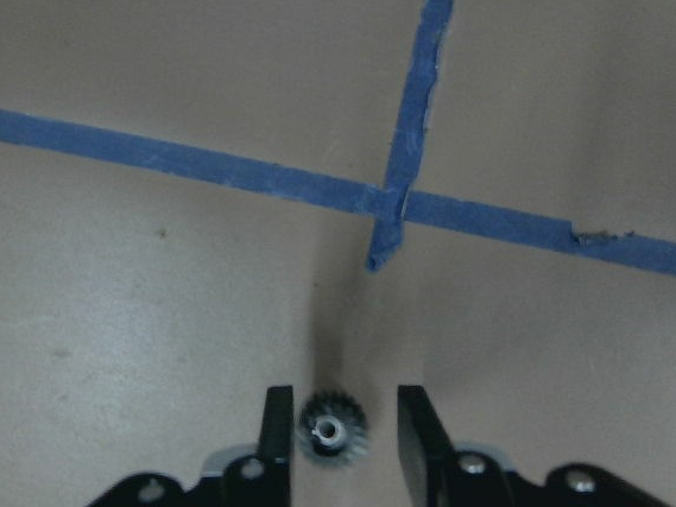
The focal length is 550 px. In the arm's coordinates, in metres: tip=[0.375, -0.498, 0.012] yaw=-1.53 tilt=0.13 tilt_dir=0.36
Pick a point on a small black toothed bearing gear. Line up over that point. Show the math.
Small black toothed bearing gear: pixel (332, 430)
Where the gripper would land: (343, 402)
Gap right in the picture ≈ -0.003 m
Gap up in the picture ≈ -0.009 m
Picture right, in the arm's axes = (cos(yaw), sin(yaw)) = (cos(-1.53), sin(-1.53)) = (0.041, -0.999)
Picture up, in the arm's axes = (-sin(yaw), cos(yaw)) = (0.999, 0.041)
Move = gap right × picture right + gap up × picture up = -0.003 × (0.041, -0.999) + (-0.009) × (0.999, 0.041) = (-0.009, 0.003) m
Target = tip + move = (0.375, -0.498) + (-0.009, 0.003) = (0.366, -0.495) m
Length of the move = √((-0.009)² + 0.003²) = 0.009 m
Lined up before the move (within 0.02 m)? 0.009 < 0.02, so yes
